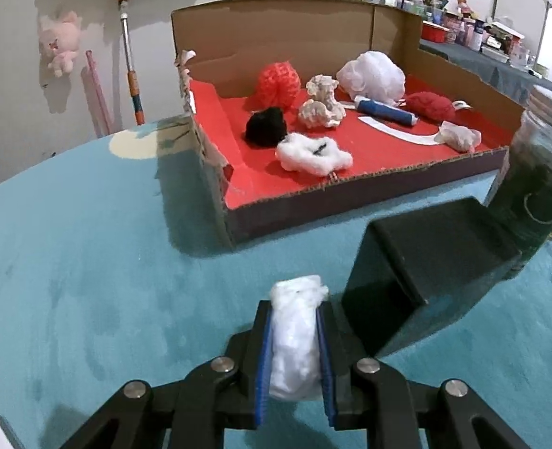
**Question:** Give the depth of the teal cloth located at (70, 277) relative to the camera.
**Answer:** 16.9cm

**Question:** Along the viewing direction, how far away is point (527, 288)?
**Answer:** 15.0cm

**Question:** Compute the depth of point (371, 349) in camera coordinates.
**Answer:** 12.4cm

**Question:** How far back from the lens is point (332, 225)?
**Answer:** 19.7cm

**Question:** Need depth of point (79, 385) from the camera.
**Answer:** 11.6cm

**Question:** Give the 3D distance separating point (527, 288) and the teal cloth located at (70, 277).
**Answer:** 33.2cm

